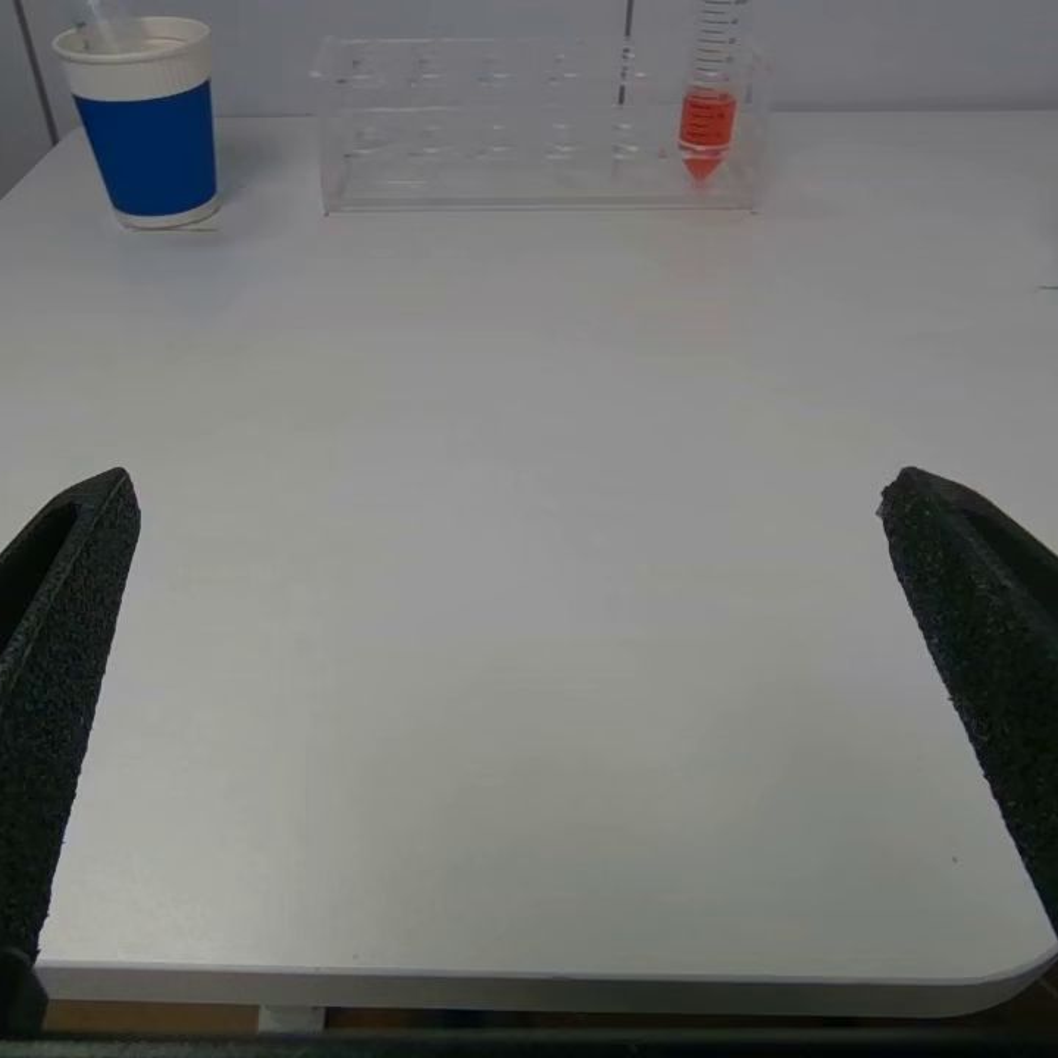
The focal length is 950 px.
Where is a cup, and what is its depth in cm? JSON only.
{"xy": [143, 83], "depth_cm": 47.0}
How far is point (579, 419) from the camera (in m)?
0.37
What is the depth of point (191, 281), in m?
0.47
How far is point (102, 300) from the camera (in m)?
0.46
